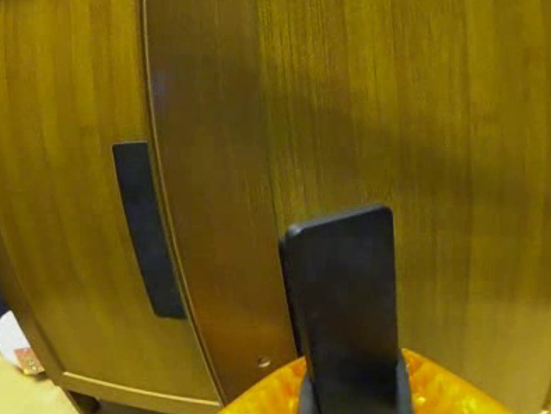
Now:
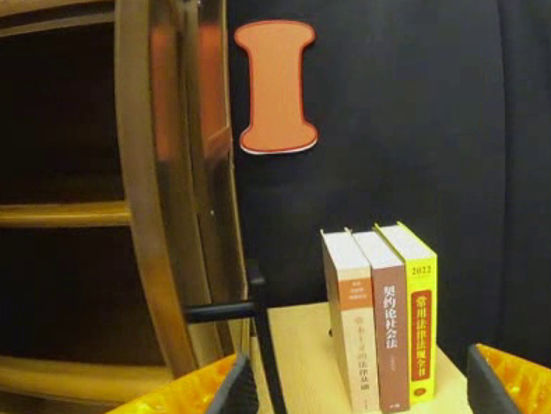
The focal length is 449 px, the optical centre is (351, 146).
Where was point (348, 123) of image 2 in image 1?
out of view
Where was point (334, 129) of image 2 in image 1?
out of view
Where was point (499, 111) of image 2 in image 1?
out of view
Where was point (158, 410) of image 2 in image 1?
on the gripper
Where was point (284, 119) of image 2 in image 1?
hidden
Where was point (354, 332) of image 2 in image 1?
out of view
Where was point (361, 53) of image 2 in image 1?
out of view
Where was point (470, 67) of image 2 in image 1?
out of view
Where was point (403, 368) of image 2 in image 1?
out of view
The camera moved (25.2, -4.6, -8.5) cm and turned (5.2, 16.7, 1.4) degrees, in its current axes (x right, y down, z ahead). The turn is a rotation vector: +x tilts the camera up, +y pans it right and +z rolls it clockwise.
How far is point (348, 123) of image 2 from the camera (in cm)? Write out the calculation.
Match in image 1: out of view, so can't triangulate
Estimated depth ≈ 100.8 cm
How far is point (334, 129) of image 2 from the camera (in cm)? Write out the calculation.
Match in image 1: out of view, so can't triangulate
Estimated depth ≈ 100.3 cm
